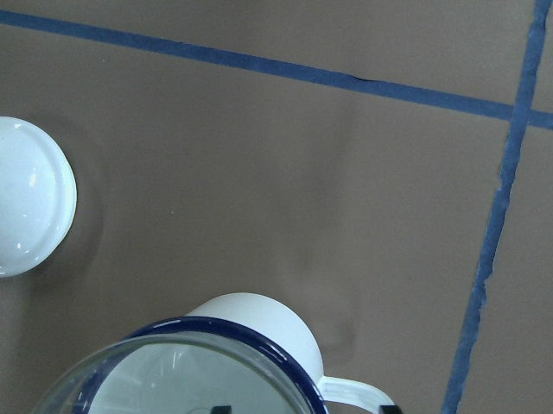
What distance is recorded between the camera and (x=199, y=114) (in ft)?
0.865

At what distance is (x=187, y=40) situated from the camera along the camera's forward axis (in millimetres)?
266

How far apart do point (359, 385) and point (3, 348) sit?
0.784 ft

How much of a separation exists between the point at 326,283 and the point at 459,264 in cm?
8.0

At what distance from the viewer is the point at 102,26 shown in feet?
0.899

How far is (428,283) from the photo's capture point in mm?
243

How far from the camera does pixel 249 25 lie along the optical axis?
0.859 ft

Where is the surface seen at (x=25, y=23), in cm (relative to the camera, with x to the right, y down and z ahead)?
(-17.7, -13.1, 28.1)

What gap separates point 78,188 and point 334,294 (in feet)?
0.606

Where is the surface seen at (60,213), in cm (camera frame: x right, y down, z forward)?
(-14.0, 0.3, 26.0)

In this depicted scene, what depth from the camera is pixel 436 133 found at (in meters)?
0.245

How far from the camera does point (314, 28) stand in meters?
0.257

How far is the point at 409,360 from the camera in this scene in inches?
9.53

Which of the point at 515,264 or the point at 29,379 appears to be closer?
the point at 515,264

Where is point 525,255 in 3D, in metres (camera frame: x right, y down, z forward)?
(0.147, 0.027, 0.237)

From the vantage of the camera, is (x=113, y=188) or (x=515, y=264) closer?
(x=515, y=264)

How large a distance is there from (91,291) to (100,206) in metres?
0.057

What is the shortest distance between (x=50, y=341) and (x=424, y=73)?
0.981 feet

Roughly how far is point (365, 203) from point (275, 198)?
2.21 inches

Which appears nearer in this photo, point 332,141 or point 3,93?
point 332,141

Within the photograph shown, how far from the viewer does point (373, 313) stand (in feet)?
0.806
